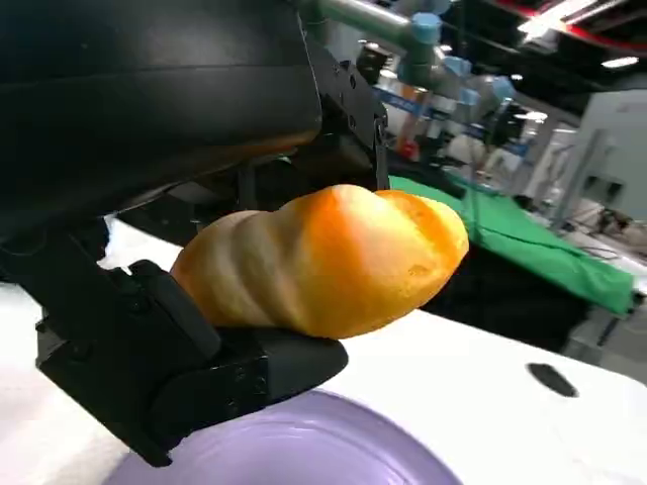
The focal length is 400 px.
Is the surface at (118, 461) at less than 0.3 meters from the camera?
yes
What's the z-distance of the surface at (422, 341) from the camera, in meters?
approx. 0.450 meters
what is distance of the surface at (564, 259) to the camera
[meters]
approx. 0.750 meters
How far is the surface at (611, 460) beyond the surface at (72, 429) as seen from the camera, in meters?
approx. 0.154 meters
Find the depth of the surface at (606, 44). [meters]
approx. 4.220 meters
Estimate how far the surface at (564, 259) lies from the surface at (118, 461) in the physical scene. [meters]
approx. 0.785 meters
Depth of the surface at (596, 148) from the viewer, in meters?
approx. 1.206 meters
